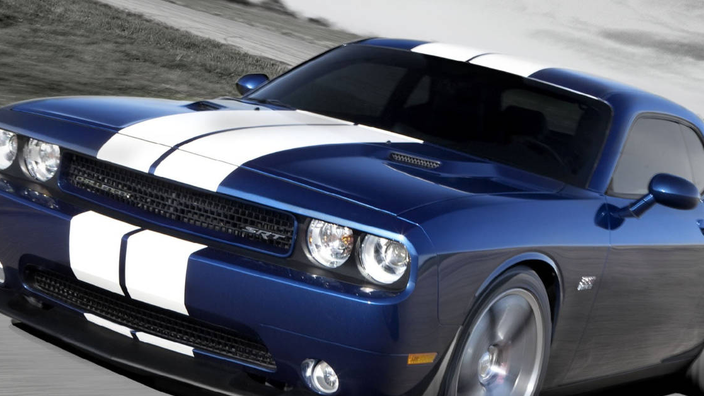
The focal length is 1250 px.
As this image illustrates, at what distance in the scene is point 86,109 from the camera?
4194 mm

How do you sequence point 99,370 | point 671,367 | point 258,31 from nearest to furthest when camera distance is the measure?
point 99,370, point 671,367, point 258,31

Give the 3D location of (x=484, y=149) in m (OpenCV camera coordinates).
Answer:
(0.50, -0.18, 4.71)

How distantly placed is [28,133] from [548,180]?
1809 mm

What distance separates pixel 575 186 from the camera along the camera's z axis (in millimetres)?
4521

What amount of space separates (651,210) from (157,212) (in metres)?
2.04

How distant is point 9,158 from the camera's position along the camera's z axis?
13.6 ft

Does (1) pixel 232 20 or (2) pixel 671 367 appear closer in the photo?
(2) pixel 671 367

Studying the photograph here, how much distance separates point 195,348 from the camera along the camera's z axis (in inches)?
143

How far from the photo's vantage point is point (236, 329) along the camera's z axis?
3.52 metres

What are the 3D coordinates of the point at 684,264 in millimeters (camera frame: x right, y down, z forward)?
(1321, 265, 4951)

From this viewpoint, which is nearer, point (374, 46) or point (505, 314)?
point (505, 314)

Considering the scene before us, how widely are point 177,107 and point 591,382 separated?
1816 millimetres

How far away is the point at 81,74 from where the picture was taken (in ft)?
42.6

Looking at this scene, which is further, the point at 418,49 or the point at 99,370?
the point at 418,49

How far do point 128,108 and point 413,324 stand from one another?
4.62ft

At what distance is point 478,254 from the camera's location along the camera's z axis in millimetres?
3640

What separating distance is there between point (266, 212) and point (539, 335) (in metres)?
1.07

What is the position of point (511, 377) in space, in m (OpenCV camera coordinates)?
(0.52, 0.58, 4.06)

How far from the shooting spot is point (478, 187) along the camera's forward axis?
3947mm

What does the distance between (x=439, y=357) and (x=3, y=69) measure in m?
9.31

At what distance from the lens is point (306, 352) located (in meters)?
3.47

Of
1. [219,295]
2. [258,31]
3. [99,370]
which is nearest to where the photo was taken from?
[219,295]
